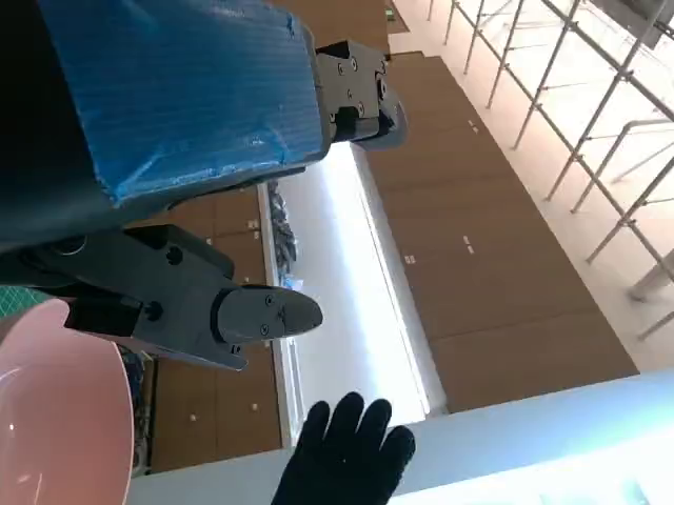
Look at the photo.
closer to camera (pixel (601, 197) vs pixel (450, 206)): Pixel (450, 206)
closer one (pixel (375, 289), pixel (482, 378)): Pixel (482, 378)
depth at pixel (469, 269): 2.14 m
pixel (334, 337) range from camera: 2.05 m
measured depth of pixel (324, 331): 2.07 m
